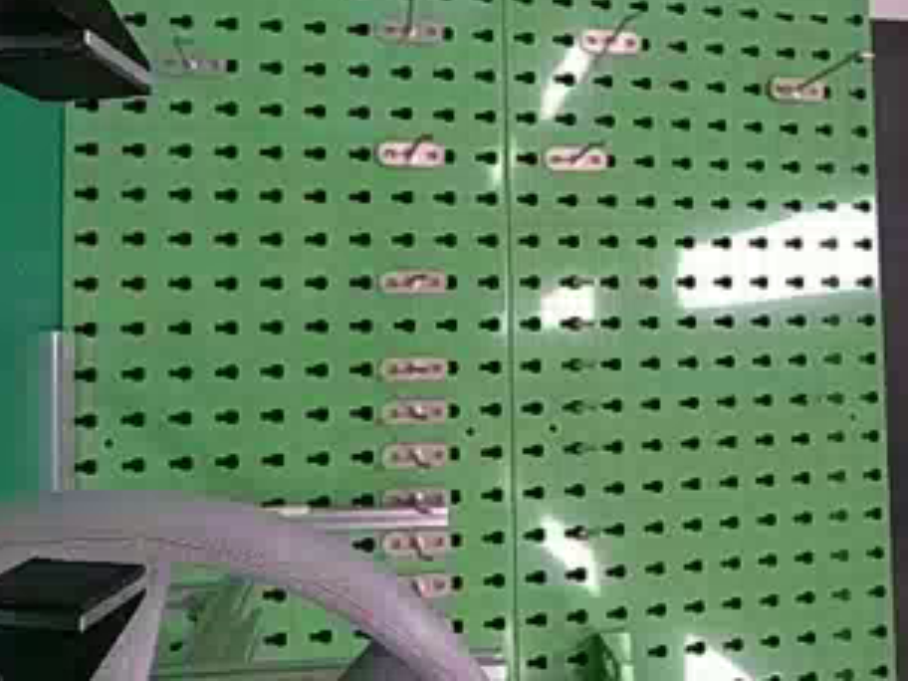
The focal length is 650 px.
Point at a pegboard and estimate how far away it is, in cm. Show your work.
Position in the image: (649, 318)
Edges: (67, 322), (879, 322)
Size in the image = 879 - 67 = 812 px
Physical size ≈ 99.3 cm
Depth = focal length · physical size / size in the image = 650 · 99.3 / 812 = 79.5 cm
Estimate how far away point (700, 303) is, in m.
0.807
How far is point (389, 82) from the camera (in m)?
0.761
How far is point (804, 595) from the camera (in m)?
0.821
